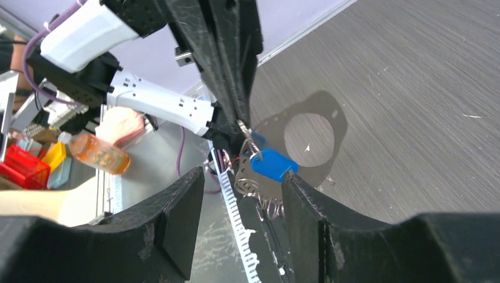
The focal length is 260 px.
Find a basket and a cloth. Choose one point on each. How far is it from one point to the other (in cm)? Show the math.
Basket: at (23, 169), depth ≈ 248.7 cm
Cloth: at (122, 124), depth ≈ 92.4 cm
Difference across the image ≈ 178.1 cm
Depth difference = 248.7 - 92.4 = 156.3 cm
Distance = √(difference across the image² + depth difference²) = √(178.1² + 156.3²) = 237.0 cm
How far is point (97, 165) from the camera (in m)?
0.762
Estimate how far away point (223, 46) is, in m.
0.167
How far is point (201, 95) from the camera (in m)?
0.818
